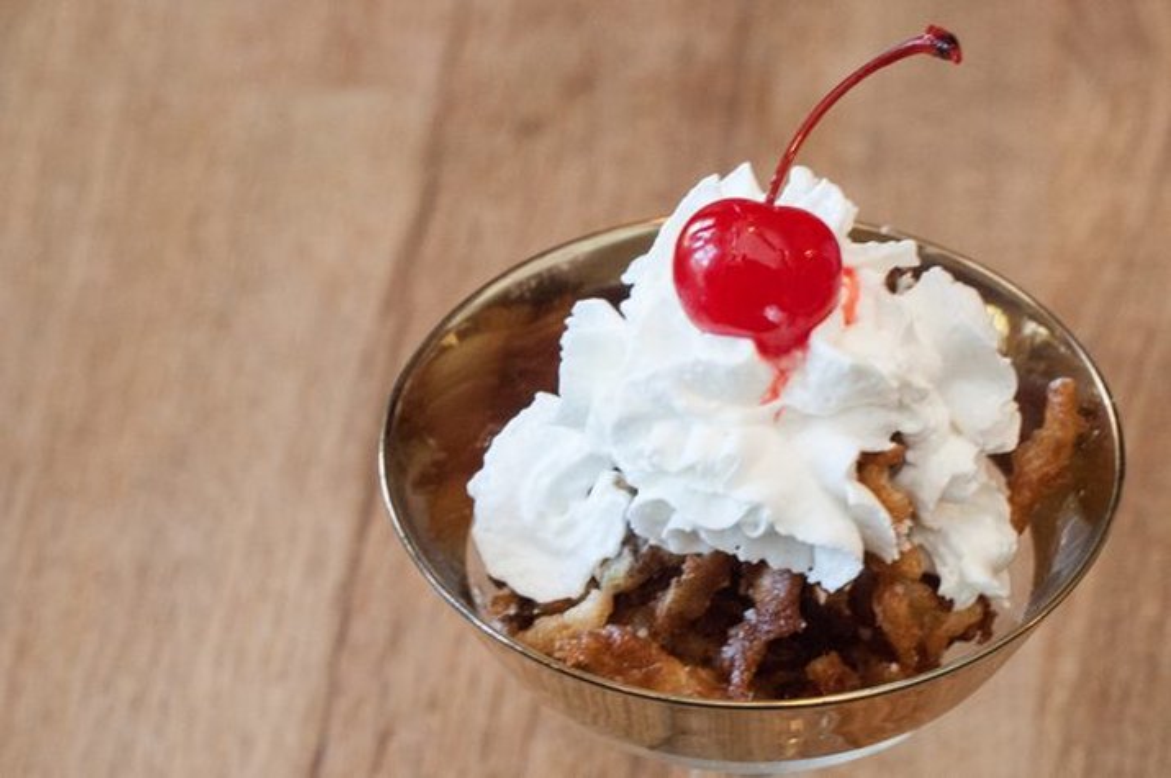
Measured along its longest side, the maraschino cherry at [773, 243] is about forty-eight millimetres.
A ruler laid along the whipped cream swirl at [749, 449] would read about seventy-three millimetres.
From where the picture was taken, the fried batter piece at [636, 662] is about three hundred twenty-eight millimetres away.
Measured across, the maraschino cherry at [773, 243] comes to twenty millimetres.
